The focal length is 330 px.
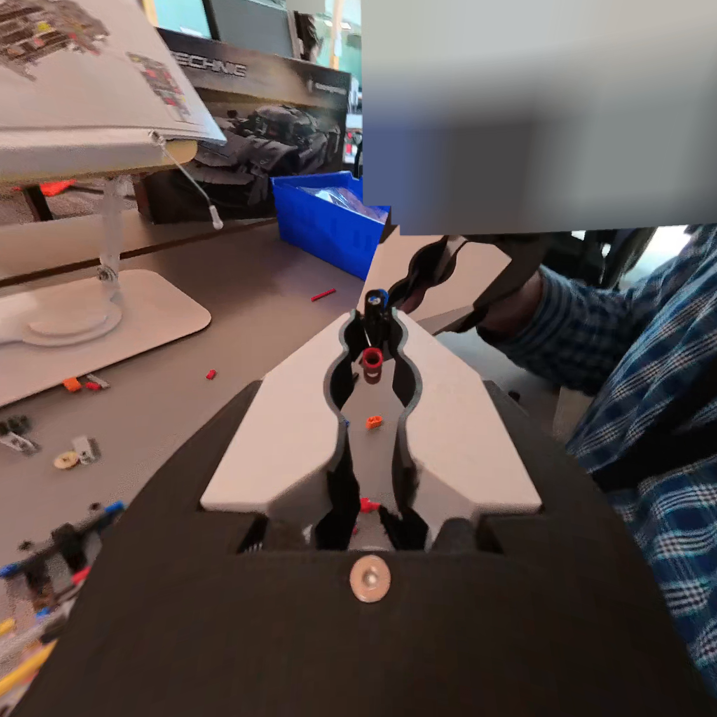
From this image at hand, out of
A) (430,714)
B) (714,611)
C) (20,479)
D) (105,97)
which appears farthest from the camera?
(105,97)

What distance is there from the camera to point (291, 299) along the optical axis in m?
0.460

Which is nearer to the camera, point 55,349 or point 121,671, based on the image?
point 121,671

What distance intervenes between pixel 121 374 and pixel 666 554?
40.4 centimetres

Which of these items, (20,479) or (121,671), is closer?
(121,671)

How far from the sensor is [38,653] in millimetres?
164

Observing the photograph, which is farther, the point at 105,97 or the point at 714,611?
the point at 105,97

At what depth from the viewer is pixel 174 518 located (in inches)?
2.49

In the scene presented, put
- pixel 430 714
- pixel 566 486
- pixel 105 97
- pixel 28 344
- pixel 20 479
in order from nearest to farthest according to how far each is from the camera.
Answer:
1. pixel 430 714
2. pixel 566 486
3. pixel 20 479
4. pixel 105 97
5. pixel 28 344

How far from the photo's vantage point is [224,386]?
324mm

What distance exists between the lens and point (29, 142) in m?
0.228

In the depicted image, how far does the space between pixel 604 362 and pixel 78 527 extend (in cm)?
42.8

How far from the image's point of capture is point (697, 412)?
16.6cm

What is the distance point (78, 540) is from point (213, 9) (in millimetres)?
877

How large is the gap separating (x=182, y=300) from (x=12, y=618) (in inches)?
12.43

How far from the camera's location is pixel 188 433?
0.916 ft

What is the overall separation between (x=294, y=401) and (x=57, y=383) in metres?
0.316

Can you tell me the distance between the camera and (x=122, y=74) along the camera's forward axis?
0.310 metres

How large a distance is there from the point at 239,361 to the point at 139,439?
0.114m

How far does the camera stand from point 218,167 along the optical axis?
581 millimetres

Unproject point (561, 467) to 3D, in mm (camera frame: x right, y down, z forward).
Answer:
(43, 23, 69)

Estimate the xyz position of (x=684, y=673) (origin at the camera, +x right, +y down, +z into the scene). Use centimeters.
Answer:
(4.3, 4.1, 4.3)

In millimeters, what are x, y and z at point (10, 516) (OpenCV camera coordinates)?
(-214, 97, 218)
